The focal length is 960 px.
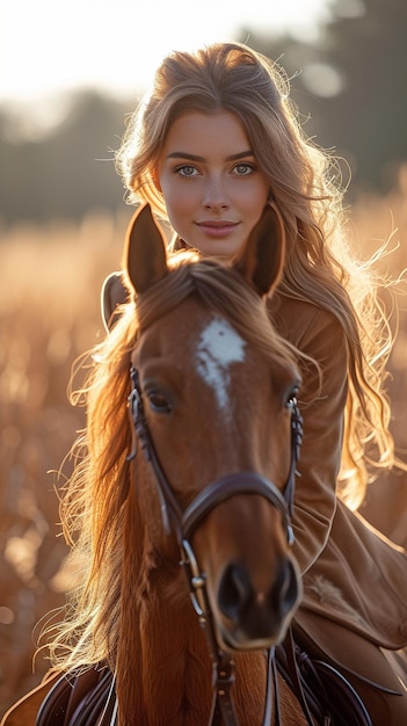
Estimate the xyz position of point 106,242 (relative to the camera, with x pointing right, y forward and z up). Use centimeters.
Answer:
(-139, 1368, 171)

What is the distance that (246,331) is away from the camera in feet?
8.15

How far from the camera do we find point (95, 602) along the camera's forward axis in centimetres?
315

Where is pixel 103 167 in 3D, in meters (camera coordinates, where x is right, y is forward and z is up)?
(-4.41, 42.44, 8.63)

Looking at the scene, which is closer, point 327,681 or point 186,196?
point 327,681

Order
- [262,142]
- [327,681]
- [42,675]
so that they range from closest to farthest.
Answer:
1. [327,681]
2. [262,142]
3. [42,675]

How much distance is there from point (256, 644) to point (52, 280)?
456 inches

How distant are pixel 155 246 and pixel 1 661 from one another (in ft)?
18.3

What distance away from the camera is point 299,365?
3145 millimetres

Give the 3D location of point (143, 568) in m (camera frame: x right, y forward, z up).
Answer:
(-0.17, 2.70, -0.58)

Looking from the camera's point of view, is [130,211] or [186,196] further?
[130,211]

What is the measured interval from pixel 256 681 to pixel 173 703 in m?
0.26

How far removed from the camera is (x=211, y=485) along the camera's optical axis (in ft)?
7.52

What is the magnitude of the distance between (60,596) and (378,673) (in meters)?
4.83

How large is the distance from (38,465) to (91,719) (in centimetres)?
602

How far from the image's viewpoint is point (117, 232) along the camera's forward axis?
14.3m

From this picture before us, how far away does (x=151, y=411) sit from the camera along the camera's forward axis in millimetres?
2480

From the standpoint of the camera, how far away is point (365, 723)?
308cm

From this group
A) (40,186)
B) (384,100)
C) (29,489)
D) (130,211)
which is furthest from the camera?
(40,186)

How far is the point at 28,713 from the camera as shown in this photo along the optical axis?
3.86 metres

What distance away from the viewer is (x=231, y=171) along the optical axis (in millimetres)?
3783

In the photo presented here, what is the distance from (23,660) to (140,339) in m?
5.33

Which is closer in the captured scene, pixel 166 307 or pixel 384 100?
pixel 166 307
